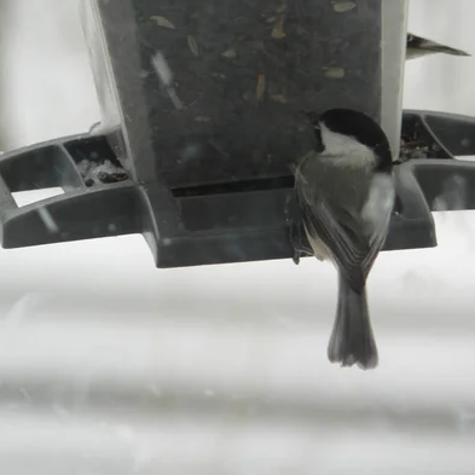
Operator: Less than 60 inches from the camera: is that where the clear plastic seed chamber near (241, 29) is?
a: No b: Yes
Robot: b
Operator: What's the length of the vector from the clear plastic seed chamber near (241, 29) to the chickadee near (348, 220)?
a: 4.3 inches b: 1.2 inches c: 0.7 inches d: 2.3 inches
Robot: a
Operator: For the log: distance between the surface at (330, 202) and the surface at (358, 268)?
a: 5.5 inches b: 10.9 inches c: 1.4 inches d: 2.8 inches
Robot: c
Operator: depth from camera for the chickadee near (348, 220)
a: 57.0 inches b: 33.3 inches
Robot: b
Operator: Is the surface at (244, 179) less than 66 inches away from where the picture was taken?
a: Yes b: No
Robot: a
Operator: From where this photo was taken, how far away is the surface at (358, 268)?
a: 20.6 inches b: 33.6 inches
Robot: b
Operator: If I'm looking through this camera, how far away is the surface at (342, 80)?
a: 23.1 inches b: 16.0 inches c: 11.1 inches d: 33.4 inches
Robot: d
